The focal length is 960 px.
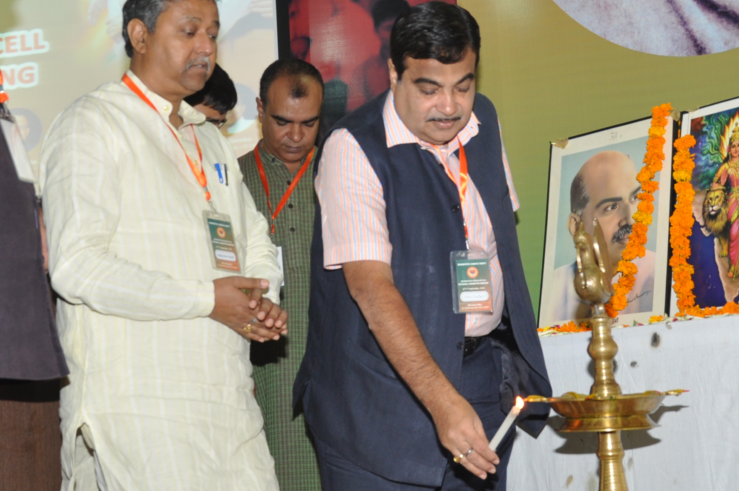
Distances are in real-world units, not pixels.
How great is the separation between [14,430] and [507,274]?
1.15 meters

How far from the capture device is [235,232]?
2.18 m

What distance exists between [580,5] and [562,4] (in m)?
0.07

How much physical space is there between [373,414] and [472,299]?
1.04ft

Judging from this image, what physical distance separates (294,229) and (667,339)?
126 cm

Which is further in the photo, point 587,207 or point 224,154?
point 587,207

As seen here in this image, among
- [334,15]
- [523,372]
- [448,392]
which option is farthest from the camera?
[334,15]

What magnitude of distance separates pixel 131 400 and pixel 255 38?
263cm

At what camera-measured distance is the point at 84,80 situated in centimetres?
434

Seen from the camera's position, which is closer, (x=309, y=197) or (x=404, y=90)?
(x=404, y=90)

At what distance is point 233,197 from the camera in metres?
2.24

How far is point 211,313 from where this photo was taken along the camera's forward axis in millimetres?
1904

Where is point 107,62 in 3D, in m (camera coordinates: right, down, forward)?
(-1.20, -0.84, 4.33)

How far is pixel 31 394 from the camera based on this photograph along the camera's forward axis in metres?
2.20

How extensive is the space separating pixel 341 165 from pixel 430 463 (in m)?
0.66

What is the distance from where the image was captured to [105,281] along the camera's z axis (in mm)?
1803

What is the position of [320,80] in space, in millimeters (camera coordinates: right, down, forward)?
(-158, -534, 3083)

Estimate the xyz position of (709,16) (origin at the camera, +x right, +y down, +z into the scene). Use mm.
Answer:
(1329, -895, 3769)

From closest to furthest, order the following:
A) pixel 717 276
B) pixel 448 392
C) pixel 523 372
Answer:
pixel 448 392, pixel 523 372, pixel 717 276

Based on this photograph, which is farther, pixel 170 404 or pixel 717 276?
pixel 717 276

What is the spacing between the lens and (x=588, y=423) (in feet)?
6.10

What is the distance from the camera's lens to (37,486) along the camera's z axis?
2.17 m

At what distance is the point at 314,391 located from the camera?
2.14 metres
